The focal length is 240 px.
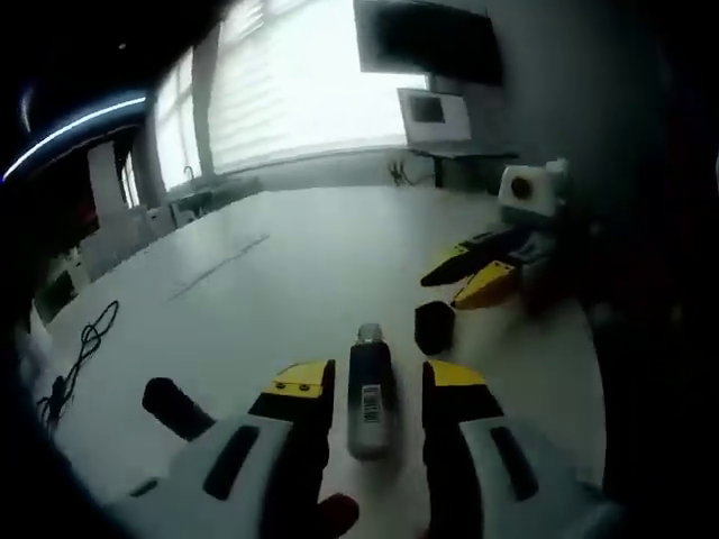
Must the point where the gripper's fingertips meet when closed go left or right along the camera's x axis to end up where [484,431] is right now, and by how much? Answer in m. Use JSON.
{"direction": "right", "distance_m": 0.036}

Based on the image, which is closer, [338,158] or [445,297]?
[445,297]

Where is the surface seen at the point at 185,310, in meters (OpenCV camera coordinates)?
(-0.278, 0.081, 0.279)

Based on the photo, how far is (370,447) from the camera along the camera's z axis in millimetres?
103

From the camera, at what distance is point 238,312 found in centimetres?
27.1

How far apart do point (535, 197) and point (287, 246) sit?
41.4cm

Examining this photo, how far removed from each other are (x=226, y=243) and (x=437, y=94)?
927mm

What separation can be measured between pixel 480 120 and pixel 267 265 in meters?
1.03

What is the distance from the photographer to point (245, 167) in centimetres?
168.7

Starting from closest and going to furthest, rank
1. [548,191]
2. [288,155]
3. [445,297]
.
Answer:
1. [548,191]
2. [445,297]
3. [288,155]

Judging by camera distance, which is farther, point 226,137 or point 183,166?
point 183,166

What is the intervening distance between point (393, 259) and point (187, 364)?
316mm

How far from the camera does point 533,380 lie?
143mm

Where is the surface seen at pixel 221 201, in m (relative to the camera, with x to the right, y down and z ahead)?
(-1.108, -0.428, 1.525)

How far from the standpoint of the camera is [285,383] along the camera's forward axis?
0.08 m

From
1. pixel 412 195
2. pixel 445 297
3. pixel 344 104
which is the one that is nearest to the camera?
pixel 445 297

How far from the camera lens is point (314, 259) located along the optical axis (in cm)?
38.0

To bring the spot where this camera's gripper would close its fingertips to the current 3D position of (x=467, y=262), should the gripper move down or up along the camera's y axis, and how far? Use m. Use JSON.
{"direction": "up", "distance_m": 0.046}

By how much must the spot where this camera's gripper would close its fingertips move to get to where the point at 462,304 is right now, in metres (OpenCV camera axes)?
(0.071, -0.017, 0.035)

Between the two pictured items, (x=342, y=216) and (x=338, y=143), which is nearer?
(x=342, y=216)

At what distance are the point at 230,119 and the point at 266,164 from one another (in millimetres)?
658

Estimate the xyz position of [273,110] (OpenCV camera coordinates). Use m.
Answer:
(-0.662, -1.035, 1.340)

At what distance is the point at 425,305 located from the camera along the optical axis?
19.8cm

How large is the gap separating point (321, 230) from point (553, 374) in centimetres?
47.2

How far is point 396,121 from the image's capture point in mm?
1075

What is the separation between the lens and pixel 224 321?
256mm

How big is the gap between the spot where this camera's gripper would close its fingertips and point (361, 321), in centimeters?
12.0
